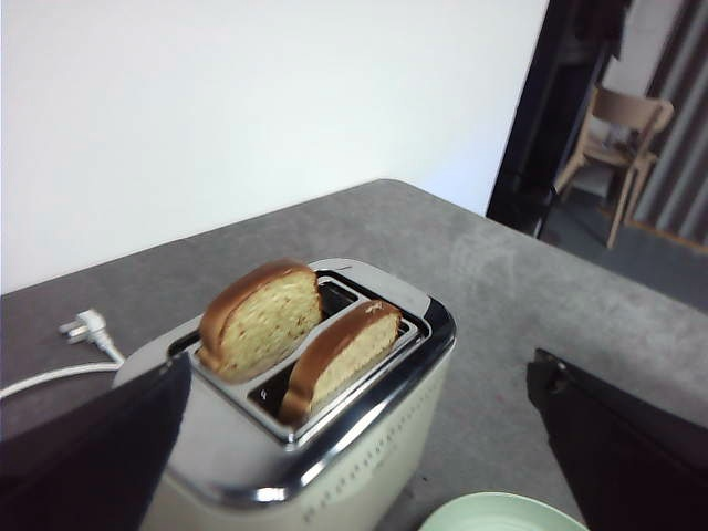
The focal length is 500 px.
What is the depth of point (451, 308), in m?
0.745
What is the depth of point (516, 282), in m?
0.834
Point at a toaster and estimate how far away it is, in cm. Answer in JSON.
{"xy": [245, 470], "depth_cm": 27.5}
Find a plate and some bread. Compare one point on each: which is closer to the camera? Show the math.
Plate: at (482, 511), depth ≈ 45.7 cm
Bread: at (259, 318), depth ≈ 35.5 cm
Comparison: 35.5 < 45.7
Closer: bread
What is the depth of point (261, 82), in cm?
77.8
